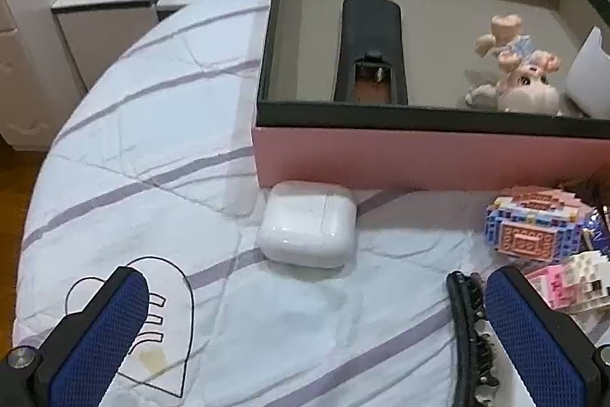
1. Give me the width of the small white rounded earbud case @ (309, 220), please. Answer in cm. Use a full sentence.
Measured across, the small white rounded earbud case @ (309, 220) comes to 4.2 cm.
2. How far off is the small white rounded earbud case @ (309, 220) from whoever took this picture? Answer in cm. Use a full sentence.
The camera sees the small white rounded earbud case @ (309, 220) at a depth of 18.1 cm.
